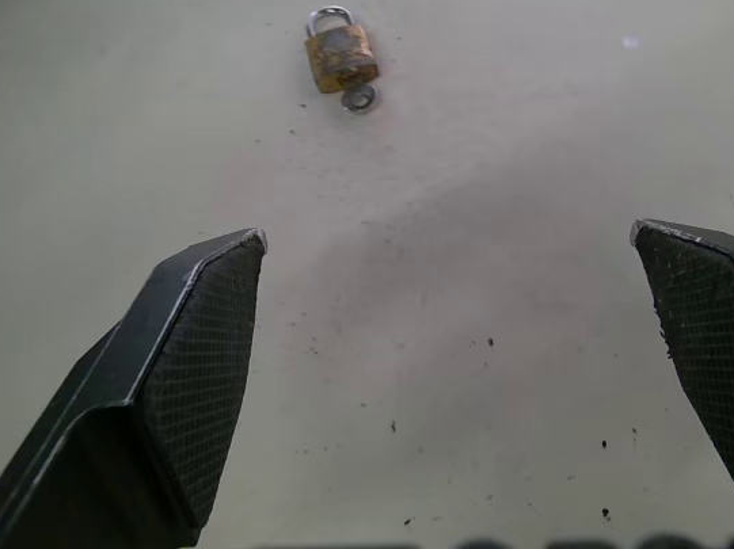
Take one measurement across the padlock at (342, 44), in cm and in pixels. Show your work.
Real size ~ 2.3 cm
Edge pixels: (309, 57), (365, 37)
Size in pixels = sqrt((365 - 309)**2 + (57 - 37)**2) = 59 px
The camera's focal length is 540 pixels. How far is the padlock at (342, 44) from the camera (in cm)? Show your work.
Depth = focal length * real size / size in pixels = 540 * 2.3 / 59 = 21.1 cm
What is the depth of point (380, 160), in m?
0.189
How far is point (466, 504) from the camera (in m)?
0.127
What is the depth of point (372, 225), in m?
0.175
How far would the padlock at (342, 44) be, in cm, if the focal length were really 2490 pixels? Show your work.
Depth = focal length * real size / size in pixels = 2490 * 2.3 / 59 = 97.1 cm
